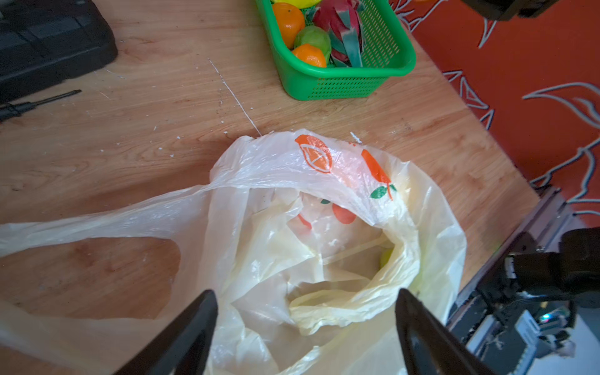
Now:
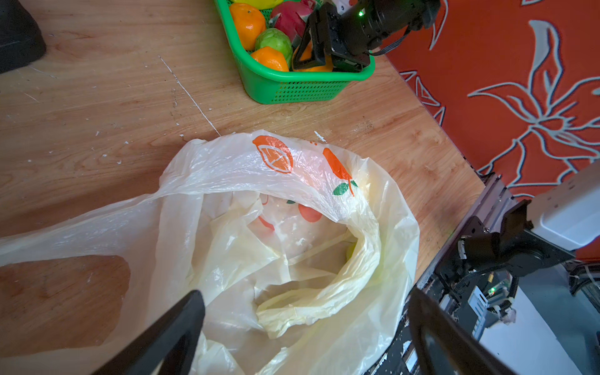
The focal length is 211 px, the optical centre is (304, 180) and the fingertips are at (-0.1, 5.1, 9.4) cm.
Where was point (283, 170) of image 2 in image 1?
[323, 170]
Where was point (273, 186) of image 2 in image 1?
[313, 185]
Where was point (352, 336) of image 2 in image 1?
[388, 344]
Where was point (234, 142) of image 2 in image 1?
[279, 140]
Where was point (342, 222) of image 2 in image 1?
[379, 226]
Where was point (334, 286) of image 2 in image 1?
[370, 291]
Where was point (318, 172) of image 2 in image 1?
[356, 173]
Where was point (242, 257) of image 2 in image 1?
[278, 253]
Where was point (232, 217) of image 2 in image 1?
[274, 213]
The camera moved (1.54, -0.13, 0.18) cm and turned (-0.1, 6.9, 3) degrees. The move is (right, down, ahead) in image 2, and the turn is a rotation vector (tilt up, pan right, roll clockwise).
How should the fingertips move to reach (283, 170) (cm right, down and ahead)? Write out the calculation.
In image 1: (323, 170)
Lens distortion: small
Without the rotation = (323, 170) rotated by (0.1, -6.9, -3) degrees = (297, 169)
Disparity in x = 297 − 283 = 14 px
Pixels from centre = 297 − 304 = -7 px
Depth = (focal length × move right − pixels from centre × move ahead) ÷ disparity = (211 × 1.54 − (-7) × 0.18) ÷ 14 = (324.94 − (-1.26)) ÷ 14 = 326.2 ÷ 14 = 23.3 cm
Right of the camera = (x − centre x) × depth ÷ focal length = (283 − 304) × 23.3 ÷ 211 = -2.3 cm
Down from the camera = (y − centre y) × depth ÷ focal length = (170 − 180) × 23.3 ÷ 211 = -1.1 cm
From the fingertips = (right, down, depth) − fingertips = (-2.3, -1.1, 23.3) − (-0.1, 5.1, 9.4) = (-2.2, -6.2, 13.9) cm
If I closed now, would that point be between the fingertips? no
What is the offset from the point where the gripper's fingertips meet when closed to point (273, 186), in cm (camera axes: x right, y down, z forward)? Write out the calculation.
In image 1: (313, 185)
Lens distortion: small
Without the rotation = (313, 185) rotated by (0.1, -6.9, -3) degrees = (288, 185)
Disparity in x = 288 − 273 = 15 px
Pixels from centre = 288 − 304 = -16 px
Depth = (focal length × move right − pixels from centre × move ahead) ÷ disparity = (211 × 1.54 − (-16) × 0.18) ÷ 15 = (324.94 − (-2.88)) ÷ 15 = 327.82 ÷ 15 = 21.9 cm
Right of the camera = (x − centre x) × depth ÷ focal length = (273 − 304) × 21.9 ÷ 211 = -3.2 cm
Down from the camera = (y − centre y) × depth ÷ focal length = (186 − 180) × 21.9 ÷ 211 = 0.6 cm
From the fingertips = (right, down, depth) − fingertips = (-3.2, 0.6, 21.9) − (-0.1, 5.1, 9.4) = (-3.1, -4.5, 12.5) cm
If I closed now, would that point be between the fingertips? no
